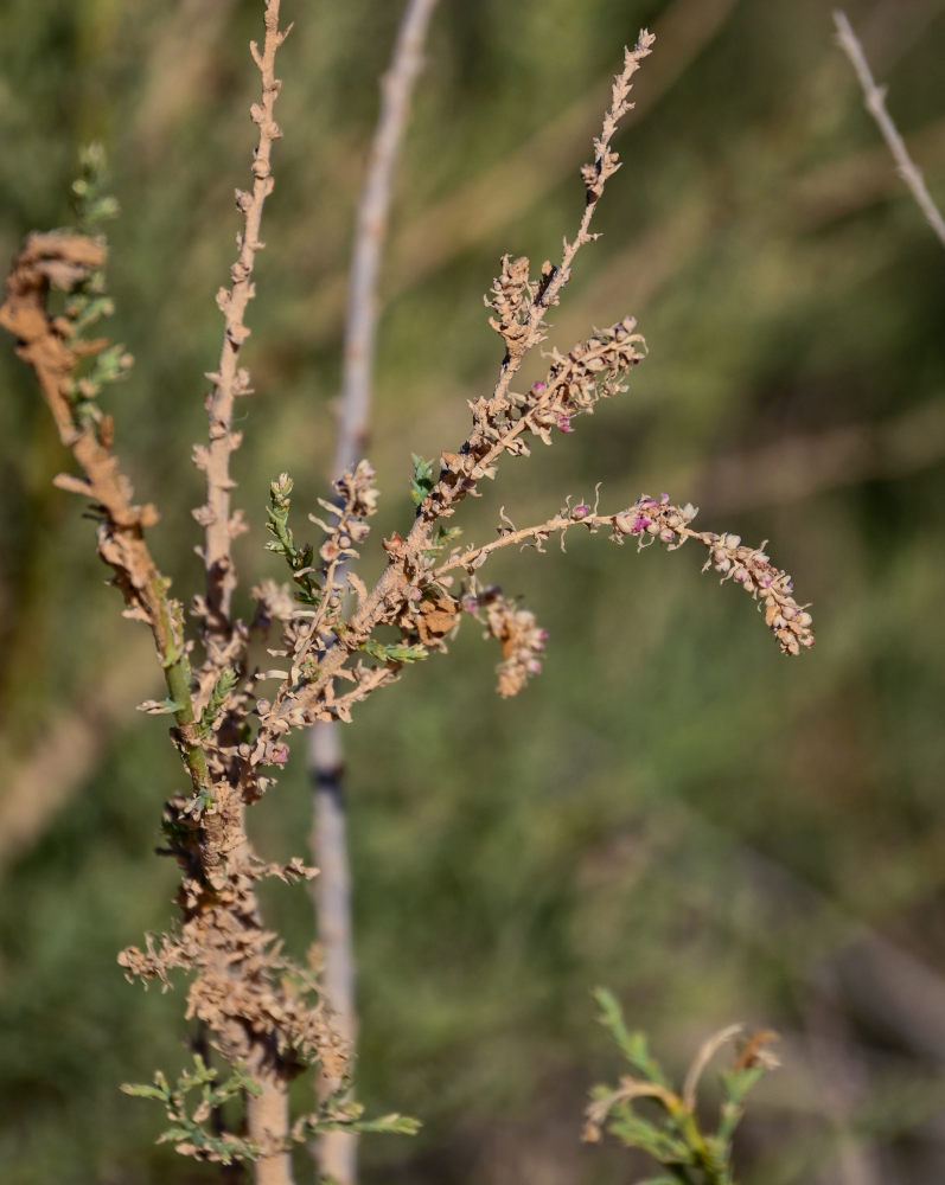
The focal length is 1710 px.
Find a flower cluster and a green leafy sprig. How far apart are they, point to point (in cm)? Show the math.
Flower cluster: at (723, 563), depth ≈ 24.8 cm
Green leafy sprig: at (200, 1114), depth ≈ 26.3 cm
Gap across the image ≈ 11.5 cm
Depth gap = 26.3 - 24.8 = 1.5 cm
Straight-line distance = √(gap across the image² + depth gap²) = √(11.5² + 1.5²) = 11.6 cm
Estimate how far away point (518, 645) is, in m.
0.28
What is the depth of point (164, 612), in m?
0.24
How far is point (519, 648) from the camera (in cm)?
27.5
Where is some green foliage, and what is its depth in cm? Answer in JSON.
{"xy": [93, 295], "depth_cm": 23.2}
